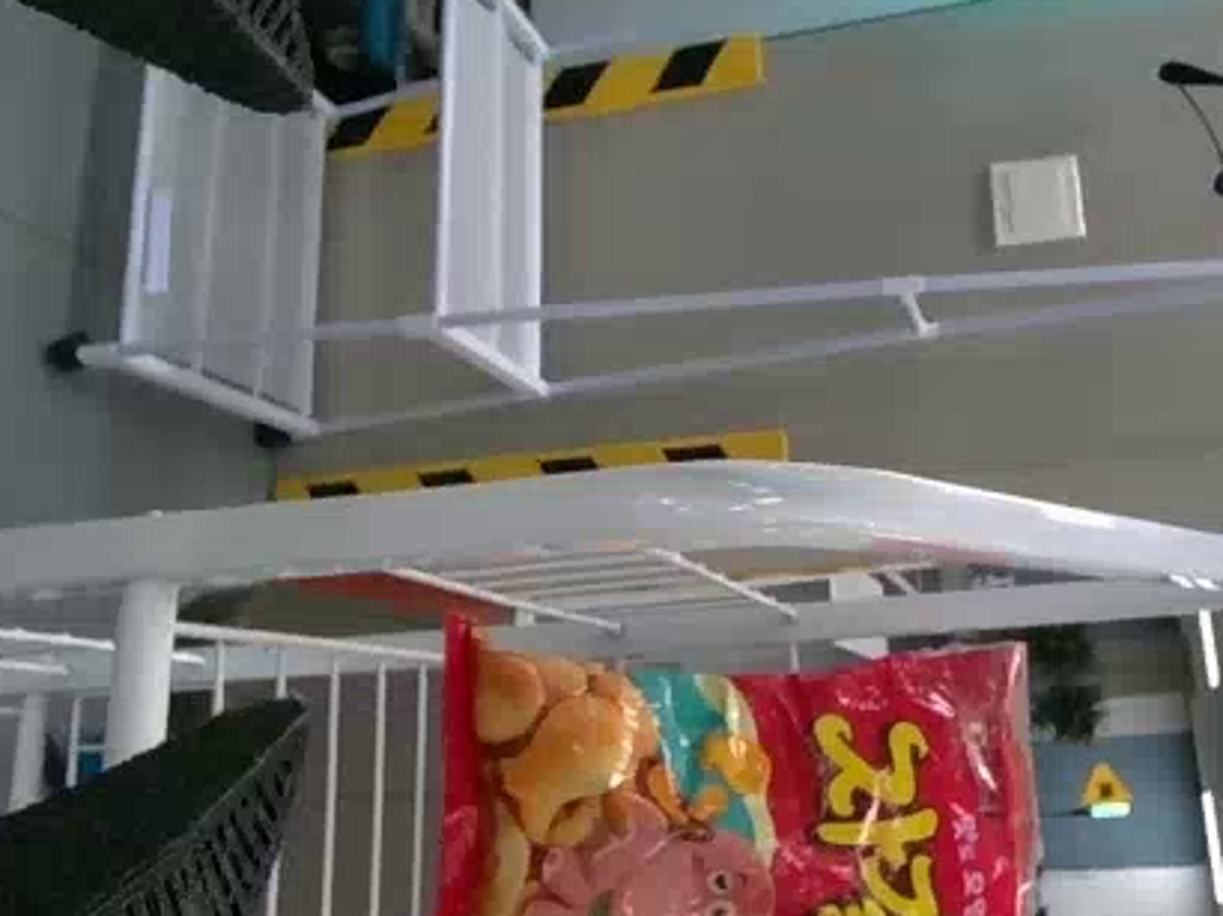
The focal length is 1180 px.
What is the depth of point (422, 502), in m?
0.249
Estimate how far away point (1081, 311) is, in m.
1.385
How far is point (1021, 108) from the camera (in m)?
1.643
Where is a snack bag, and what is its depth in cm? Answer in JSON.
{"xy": [729, 890], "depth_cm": 37.3}
